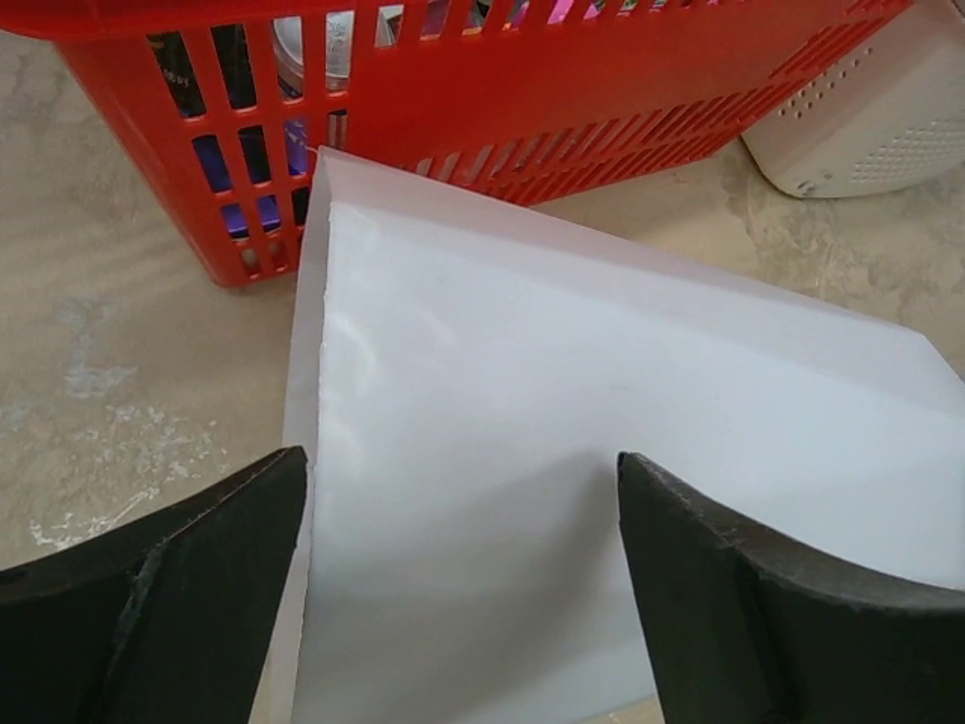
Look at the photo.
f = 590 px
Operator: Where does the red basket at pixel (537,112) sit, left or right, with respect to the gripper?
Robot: Right.
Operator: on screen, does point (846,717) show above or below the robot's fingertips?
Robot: Below.
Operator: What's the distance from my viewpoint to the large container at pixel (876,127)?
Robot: 15.8 in.
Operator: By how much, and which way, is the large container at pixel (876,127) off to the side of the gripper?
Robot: 10.9 in to the right.
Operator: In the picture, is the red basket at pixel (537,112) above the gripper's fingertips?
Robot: Yes.
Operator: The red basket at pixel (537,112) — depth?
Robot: 10.5 in.
